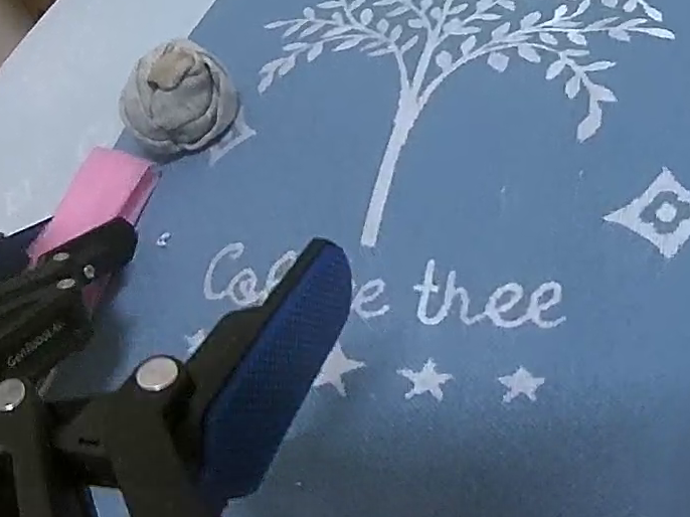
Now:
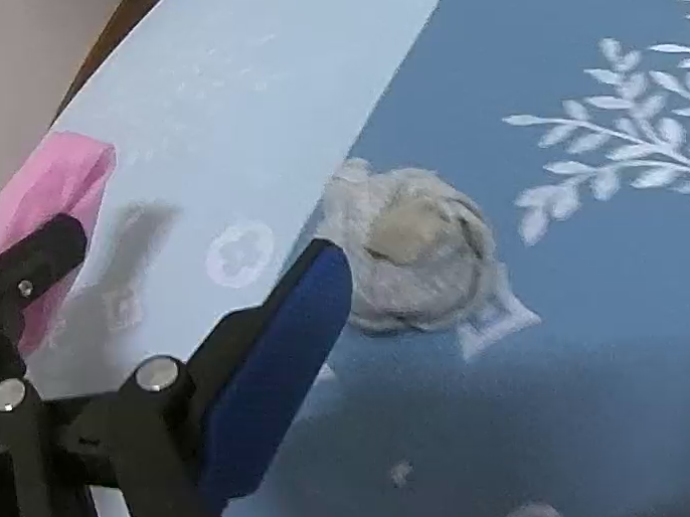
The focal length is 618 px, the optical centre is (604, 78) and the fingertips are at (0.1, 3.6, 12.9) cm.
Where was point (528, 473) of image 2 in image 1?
[231, 225]
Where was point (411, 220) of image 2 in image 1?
[173, 61]
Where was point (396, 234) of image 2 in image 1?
[163, 70]
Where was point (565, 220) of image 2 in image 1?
[284, 76]
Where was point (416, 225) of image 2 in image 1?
[175, 64]
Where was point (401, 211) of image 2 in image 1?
[168, 57]
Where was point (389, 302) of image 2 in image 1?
[160, 119]
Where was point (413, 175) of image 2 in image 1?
[181, 41]
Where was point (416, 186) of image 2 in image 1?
[180, 45]
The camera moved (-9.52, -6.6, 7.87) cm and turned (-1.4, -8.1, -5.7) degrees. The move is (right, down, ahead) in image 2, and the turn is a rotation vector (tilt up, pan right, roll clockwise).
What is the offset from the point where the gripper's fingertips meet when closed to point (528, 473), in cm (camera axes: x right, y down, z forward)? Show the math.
Same point in image 1: (231, 225)
Lens distortion: too large to triangulate
Estimated depth ~ 13.6 cm
Right of the camera ~ -2.0 cm
Down from the camera ~ 10.3 cm
Offset = (right, down, depth) - fingertips = (-2.0, 10.3, 13.6) - (0.1, 3.6, 12.9) = (-2.1, 6.7, 0.7) cm
Between the fingers? no
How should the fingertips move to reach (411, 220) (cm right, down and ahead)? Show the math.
Same point in image 1: (173, 61)
Lens distortion: too large to triangulate
Estimated depth ~ 15.4 cm
Right of the camera ~ -5.1 cm
Down from the camera ~ 3.7 cm
Offset = (right, down, depth) - fingertips = (-5.1, 3.7, 15.4) - (0.1, 3.6, 12.9) = (-5.2, 0.1, 2.5) cm
Between the fingers? no
